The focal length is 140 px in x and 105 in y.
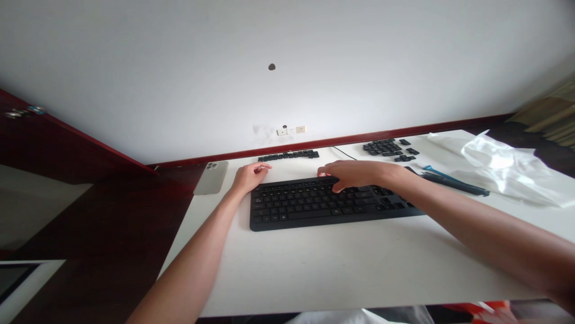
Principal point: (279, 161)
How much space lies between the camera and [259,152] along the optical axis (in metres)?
1.561

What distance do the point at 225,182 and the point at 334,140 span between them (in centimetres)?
120.3

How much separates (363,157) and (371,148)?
60 mm

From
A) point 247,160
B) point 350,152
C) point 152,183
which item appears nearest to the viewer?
point 350,152

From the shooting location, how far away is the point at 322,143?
1333 millimetres

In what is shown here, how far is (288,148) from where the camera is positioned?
4.507 feet

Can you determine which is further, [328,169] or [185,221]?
[185,221]

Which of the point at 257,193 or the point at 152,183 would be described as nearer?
the point at 257,193

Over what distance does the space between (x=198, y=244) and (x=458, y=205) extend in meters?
0.420

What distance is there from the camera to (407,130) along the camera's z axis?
1.462 meters

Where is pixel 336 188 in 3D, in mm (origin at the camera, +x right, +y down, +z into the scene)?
(132, 82, 323)

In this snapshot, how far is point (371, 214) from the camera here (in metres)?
0.296

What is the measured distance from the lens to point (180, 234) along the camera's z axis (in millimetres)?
331

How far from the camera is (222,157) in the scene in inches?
66.92

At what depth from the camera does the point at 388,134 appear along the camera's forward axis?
1468 mm

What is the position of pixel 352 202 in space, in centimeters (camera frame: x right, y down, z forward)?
(16.3, 12.1, 31.2)

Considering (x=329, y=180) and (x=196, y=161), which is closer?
(x=329, y=180)

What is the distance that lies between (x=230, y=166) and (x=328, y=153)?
34.3cm

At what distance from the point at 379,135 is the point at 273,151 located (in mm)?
1136

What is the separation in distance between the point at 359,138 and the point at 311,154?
1.223m

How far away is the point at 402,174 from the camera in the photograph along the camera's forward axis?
0.214 m

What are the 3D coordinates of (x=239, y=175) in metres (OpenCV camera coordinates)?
(-0.111, 0.050, 0.381)

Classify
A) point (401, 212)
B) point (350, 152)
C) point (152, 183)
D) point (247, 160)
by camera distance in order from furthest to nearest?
1. point (152, 183)
2. point (247, 160)
3. point (350, 152)
4. point (401, 212)
